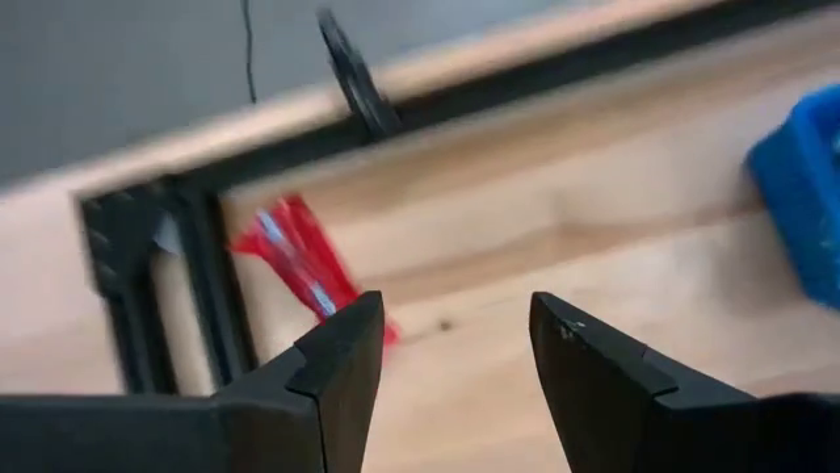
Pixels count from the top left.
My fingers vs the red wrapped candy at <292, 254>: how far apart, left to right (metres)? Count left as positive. +0.085
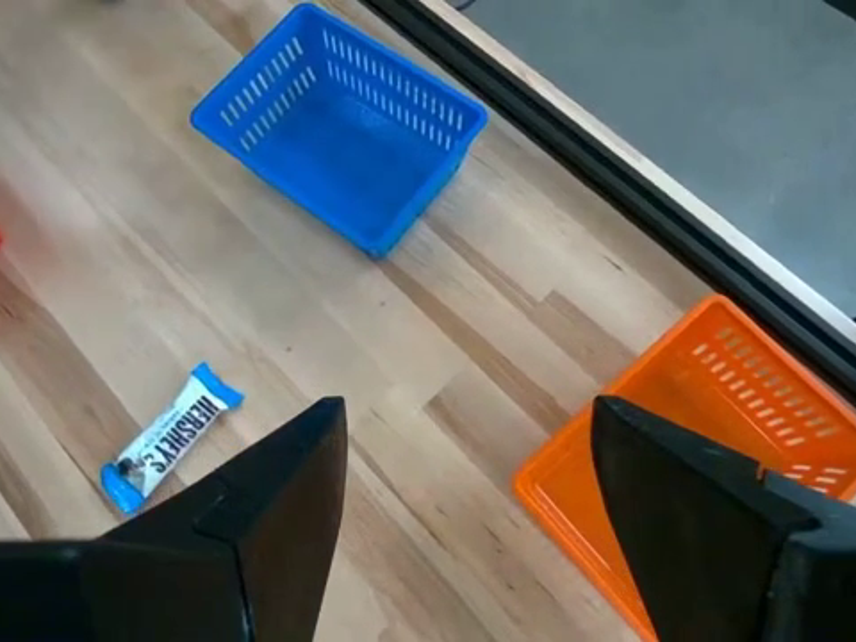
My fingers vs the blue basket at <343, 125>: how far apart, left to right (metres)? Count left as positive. +0.069
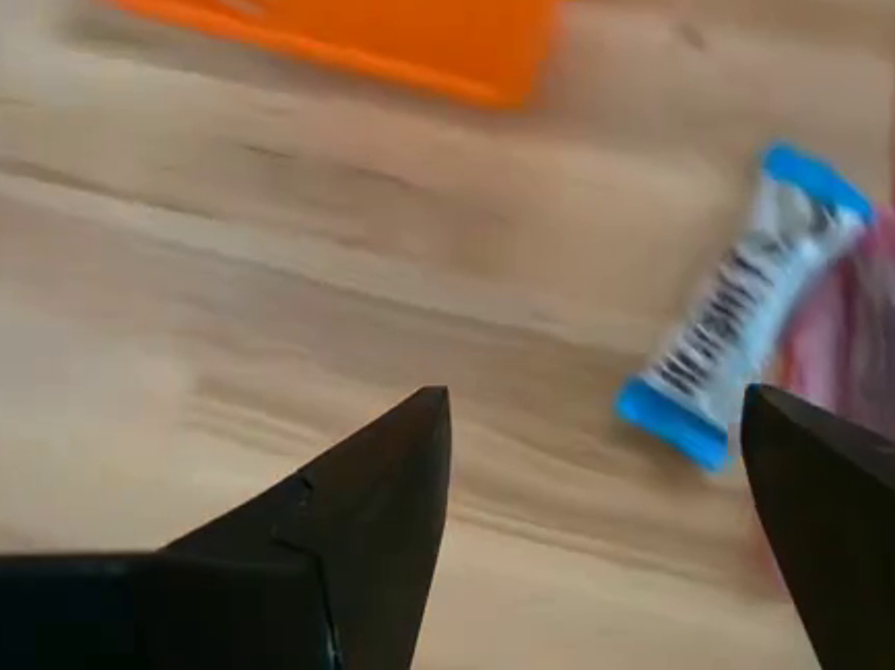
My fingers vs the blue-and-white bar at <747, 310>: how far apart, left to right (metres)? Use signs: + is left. -0.046
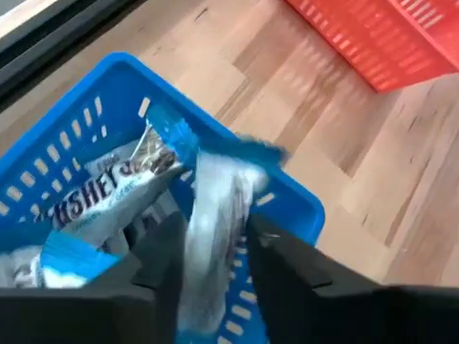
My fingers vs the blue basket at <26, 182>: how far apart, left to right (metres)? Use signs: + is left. +0.072
